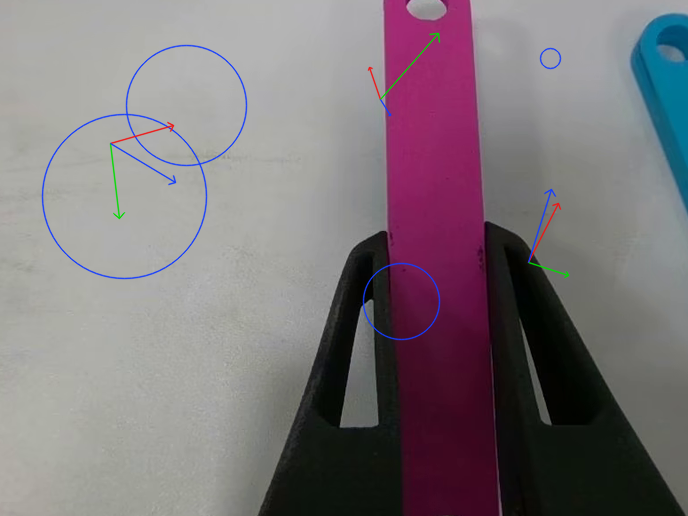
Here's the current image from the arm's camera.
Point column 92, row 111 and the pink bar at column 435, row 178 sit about 3.8 inches from each other.
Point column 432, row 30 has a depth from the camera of 5.1 inches.
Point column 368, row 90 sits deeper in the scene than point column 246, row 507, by 1.0 inches.
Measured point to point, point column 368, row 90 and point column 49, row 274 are 3.6 inches apart.
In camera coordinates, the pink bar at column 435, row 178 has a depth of 4.8 inches.
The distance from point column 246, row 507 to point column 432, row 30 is 4.5 inches.
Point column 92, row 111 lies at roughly 6.3 inches from the camera.
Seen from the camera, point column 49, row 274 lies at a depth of 5.8 inches.
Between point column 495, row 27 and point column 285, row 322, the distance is 3.7 inches.
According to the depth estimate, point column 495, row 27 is 5.9 inches from the camera.
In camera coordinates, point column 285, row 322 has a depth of 5.4 inches.
